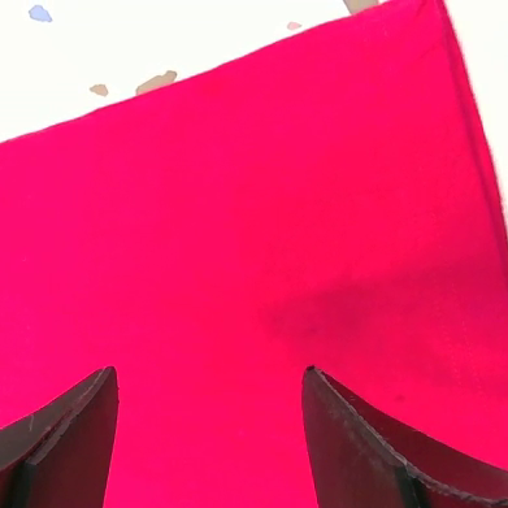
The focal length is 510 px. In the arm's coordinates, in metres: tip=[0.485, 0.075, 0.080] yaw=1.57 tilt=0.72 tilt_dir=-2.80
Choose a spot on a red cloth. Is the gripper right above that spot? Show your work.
Red cloth: at (273, 215)
Spot straight below the gripper: (254, 334)
Offset right in the picture ≈ 0.007 m
Offset up in the picture ≈ 0.048 m
Picture right, in the arm's axes = (cos(yaw), sin(yaw)) = (cos(1.57), sin(1.57)) = (0.001, 1.000)
Picture up, in the arm's axes = (-sin(yaw), cos(yaw)) = (-1.000, 0.001)
Move = offset right × picture right + offset up × picture up = 0.007 × (0.001, 1.000) + 0.048 × (-1.000, 0.001) = (-0.048, 0.007) m
New position = tip + move = (0.485, 0.075) + (-0.048, 0.007) = (0.437, 0.082) m
Distance to move = √((-0.048)² + 0.007²) = 0.049 m
Lined up (within 0.02 m)? 0.049 ≥ 0.02, so no
